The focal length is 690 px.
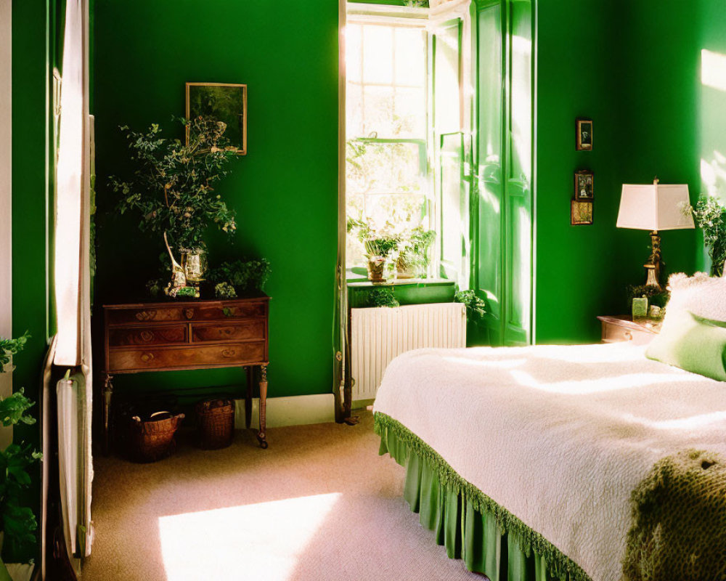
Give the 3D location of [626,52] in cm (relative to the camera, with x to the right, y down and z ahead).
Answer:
(180, -162, 467)

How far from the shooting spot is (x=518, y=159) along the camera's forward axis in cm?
469

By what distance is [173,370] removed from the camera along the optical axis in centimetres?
414

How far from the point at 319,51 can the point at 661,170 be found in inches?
93.0

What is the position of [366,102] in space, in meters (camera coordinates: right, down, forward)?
(0.03, -1.42, 5.19)

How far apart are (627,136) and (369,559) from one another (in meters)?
3.42

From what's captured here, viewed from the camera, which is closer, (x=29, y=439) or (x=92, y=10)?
(x=29, y=439)

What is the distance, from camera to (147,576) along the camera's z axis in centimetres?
269

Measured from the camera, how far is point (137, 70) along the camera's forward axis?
4137 mm

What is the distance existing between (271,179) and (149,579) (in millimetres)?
2544

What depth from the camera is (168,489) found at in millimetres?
3543

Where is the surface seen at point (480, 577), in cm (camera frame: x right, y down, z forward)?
(45, 111, 265)

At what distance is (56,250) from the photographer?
7.99ft

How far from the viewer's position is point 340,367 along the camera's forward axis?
15.1 feet

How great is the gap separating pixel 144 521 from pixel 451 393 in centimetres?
156

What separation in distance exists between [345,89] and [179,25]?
1086 mm

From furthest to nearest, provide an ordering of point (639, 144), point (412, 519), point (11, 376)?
point (639, 144)
point (412, 519)
point (11, 376)

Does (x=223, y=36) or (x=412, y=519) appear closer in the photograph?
(x=412, y=519)

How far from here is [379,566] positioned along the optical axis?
274 centimetres

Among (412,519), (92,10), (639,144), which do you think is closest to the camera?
(412,519)

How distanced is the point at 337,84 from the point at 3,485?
3391 millimetres

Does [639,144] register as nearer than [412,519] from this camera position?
No

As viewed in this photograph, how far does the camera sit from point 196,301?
12.6 ft
